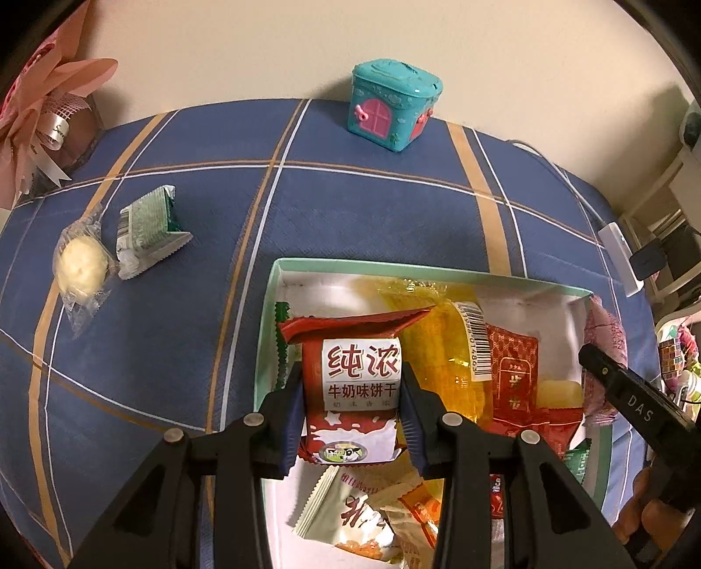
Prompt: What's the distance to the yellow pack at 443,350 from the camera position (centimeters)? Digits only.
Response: 12.8

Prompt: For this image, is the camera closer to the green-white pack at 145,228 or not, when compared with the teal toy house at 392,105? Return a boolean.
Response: true

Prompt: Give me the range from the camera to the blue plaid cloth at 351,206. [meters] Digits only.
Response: 0.210

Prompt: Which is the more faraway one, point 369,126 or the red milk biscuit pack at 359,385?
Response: point 369,126

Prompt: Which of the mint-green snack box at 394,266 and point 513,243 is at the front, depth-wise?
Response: mint-green snack box at 394,266

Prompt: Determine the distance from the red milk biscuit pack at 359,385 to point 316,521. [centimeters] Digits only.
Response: 9.8

